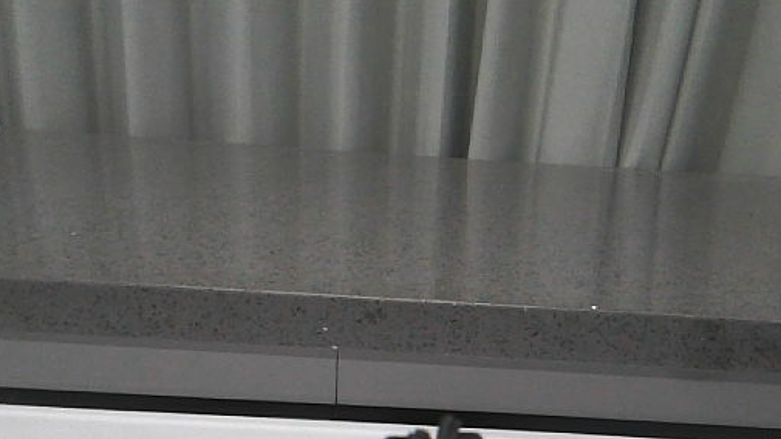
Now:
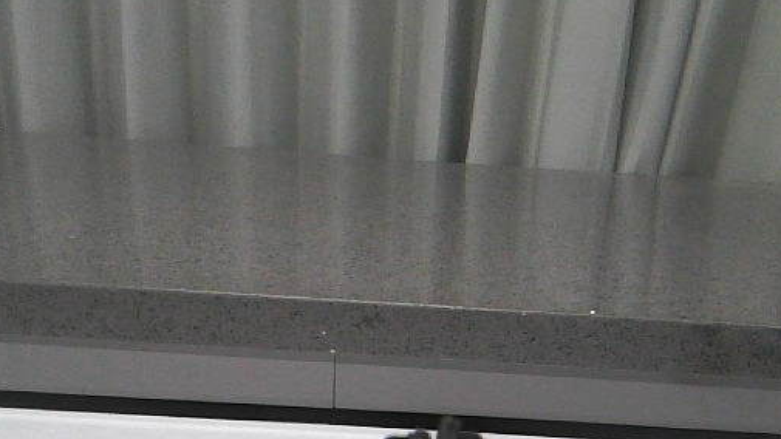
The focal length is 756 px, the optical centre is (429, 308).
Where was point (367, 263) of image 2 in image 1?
[368, 259]
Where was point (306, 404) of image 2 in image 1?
[309, 400]
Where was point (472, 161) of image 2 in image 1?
[474, 157]
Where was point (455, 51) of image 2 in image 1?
[456, 48]
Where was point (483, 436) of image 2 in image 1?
[483, 434]
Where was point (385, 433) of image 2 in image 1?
[386, 431]
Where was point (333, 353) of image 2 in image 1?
[335, 349]
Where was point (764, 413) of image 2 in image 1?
[767, 407]
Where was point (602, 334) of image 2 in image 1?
[604, 329]
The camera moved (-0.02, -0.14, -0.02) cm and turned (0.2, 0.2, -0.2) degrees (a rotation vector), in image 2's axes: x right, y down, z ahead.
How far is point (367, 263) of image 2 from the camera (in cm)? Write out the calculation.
Match in image 1: (368, 259)
Lens distortion: small
With the camera's turn undone = (368, 259) rotated by (-0.2, -0.2, 0.2) degrees = (366, 261)
Disparity in y = 261 − 263 = -2 px, too small to triangulate
Depth by eye ≈ 59.7 cm
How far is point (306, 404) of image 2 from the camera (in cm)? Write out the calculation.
Match in image 1: (309, 400)
Lens distortion: small
With the camera's turn undone = (309, 400) rotated by (-0.2, -0.2, 0.2) degrees = (306, 402)
Disparity in y = 402 − 404 = -2 px, too small to triangulate
Depth by eye ≈ 55.4 cm
